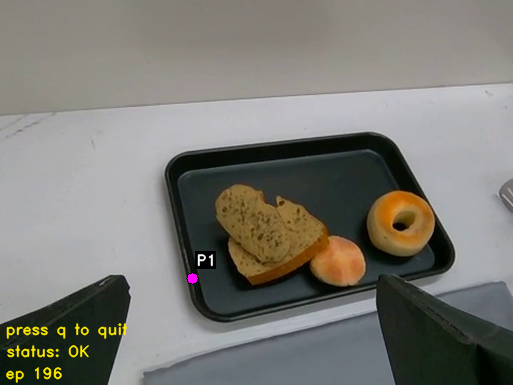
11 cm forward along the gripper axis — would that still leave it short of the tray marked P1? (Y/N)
Y
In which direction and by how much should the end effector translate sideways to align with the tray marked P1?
7.6 cm to the left
